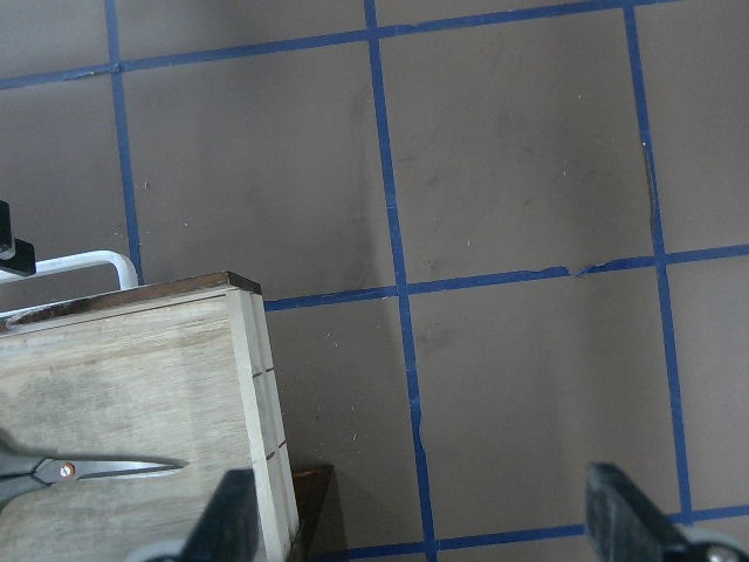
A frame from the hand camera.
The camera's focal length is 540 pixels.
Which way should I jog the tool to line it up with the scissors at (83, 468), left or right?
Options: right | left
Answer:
left
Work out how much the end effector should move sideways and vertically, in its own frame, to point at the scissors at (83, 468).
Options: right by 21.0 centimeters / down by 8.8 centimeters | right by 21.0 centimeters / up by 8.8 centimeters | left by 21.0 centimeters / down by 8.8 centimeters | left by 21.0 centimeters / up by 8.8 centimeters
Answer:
left by 21.0 centimeters / down by 8.8 centimeters
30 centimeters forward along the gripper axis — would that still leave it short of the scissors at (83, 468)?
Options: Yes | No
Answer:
No
